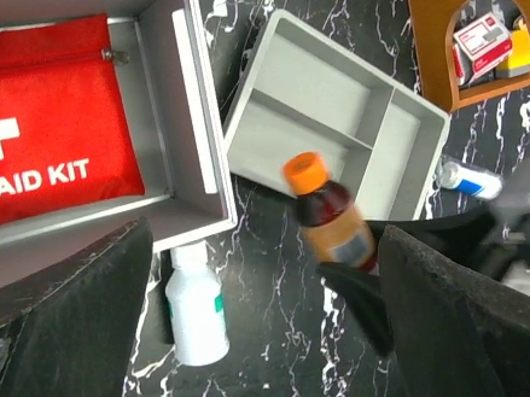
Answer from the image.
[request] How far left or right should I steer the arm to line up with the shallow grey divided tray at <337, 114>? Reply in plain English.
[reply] Should be 7 cm to the right.
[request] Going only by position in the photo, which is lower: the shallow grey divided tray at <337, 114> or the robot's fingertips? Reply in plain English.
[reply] The robot's fingertips are lower in the photo.
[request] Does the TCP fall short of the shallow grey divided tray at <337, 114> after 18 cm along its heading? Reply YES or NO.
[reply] YES.
